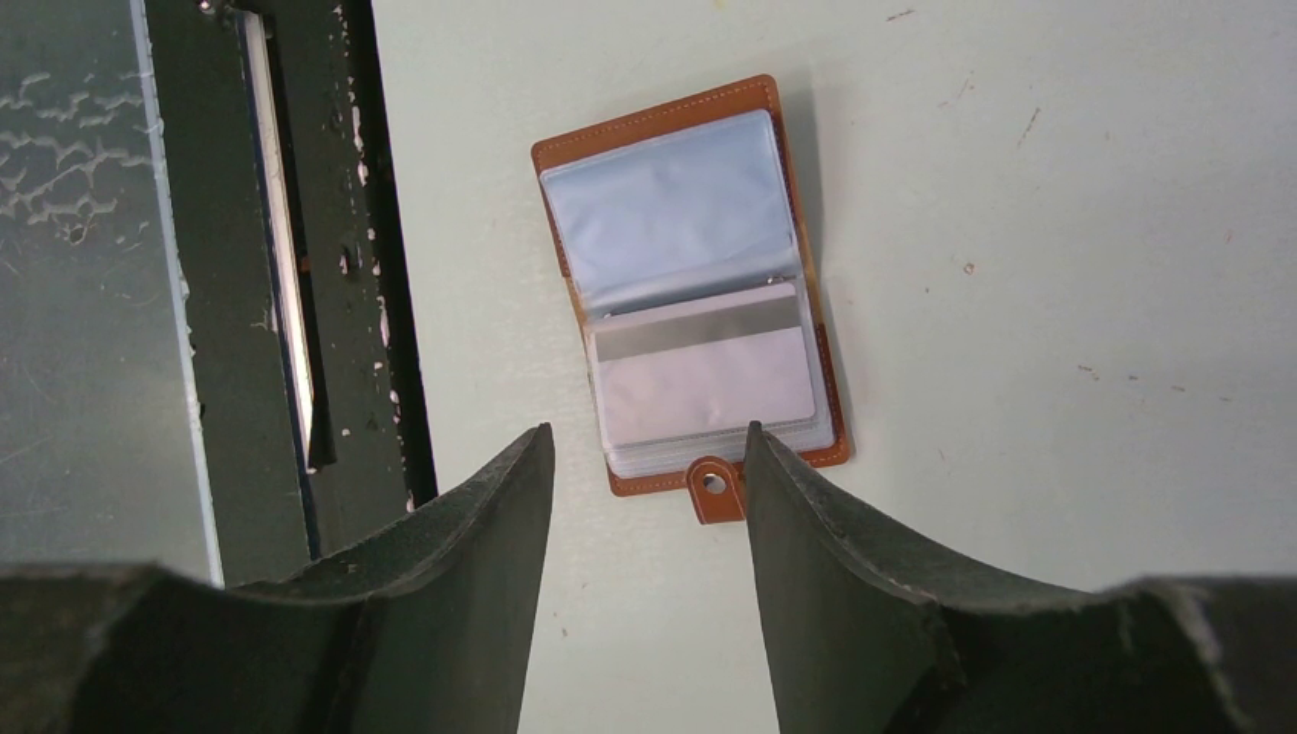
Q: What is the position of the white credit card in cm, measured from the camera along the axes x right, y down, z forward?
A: (1.8, 0.0, 26.8)
